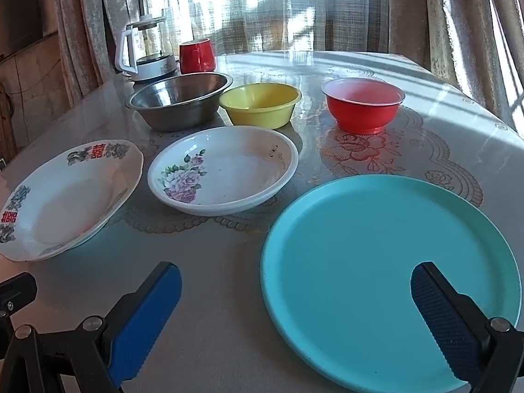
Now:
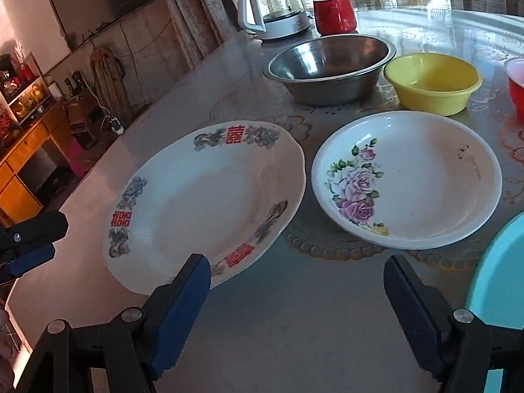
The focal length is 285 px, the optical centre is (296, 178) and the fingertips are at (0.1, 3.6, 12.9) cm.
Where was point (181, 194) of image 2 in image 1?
[55, 200]
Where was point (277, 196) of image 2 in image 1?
[121, 189]
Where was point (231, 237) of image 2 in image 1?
[88, 225]
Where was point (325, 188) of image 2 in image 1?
[158, 183]
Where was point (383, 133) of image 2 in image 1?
[210, 144]
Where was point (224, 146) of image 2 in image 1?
[89, 161]
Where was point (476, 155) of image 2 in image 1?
[283, 151]
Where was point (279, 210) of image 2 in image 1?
[120, 195]
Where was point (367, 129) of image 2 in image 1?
[196, 141]
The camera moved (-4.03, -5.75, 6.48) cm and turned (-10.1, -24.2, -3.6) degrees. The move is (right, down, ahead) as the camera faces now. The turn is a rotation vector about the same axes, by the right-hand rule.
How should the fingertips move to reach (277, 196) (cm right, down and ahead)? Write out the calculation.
Match in image 1: (121, 189)
Lens distortion: significant, but it mostly cancels in the depth
Corrected for the turn = (121, 189) rotated by (10.1, 24.2, 3.6) degrees = (260, 134)
Disparity in y = 134 - 196 = -62 px
Pixels from centre = 134 - 178 = -44 px
Depth = (focal length * move down - pixels from centre * move ahead) / disparity = (285 * (-5.75) - (-44) * 6.48) / (-62) = (-1638.75 - (-285.12)) / (-62) = -1353.63 / (-62) = 21.8 cm
Right of the camera = (x - centre x) * depth / focal length = (277 - 296) * 21.8 / 285 = -1.5 cm
Down from the camera = (y - centre y) * depth / focal length = (196 - 178) * 21.8 / 285 = 1.4 cm
From the fingertips = (right, down, depth) - fingertips = (-1.5, 1.4, 21.8) - (0.1, 3.6, 12.9) = (-1.6, -2.2, 8.9) cm
Between the fingers? no
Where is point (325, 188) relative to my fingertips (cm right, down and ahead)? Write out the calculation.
Match in image 1: (158, 183)
Lens distortion: significant, but it mostly cancels in the depth
Corrected for the turn = (158, 183) rotated by (10.1, 24.2, 3.6) degrees = (289, 129)
Disparity in y = 129 - 188 = -59 px
Pixels from centre = 129 - 178 = -49 px
Depth = (focal length * move down - pixels from centre * move ahead) / disparity = (285 * (-5.75) - (-49) * 6.48) / (-59) = (-1638.75 - (-317.52)) / (-59) = -1321.23 / (-59) = 22.4 cm
Right of the camera = (x - centre x) * depth / focal length = (325 - 296) * 22.4 / 285 = 2.3 cm
Down from the camera = (y - centre y) * depth / focal length = (188 - 178) * 22.4 / 285 = 0.8 cm
From the fingertips = (right, down, depth) - fingertips = (2.3, 0.8, 22.4) - (0.1, 3.6, 12.9) = (2.2, -2.8, 9.5) cm
Between the fingers? no
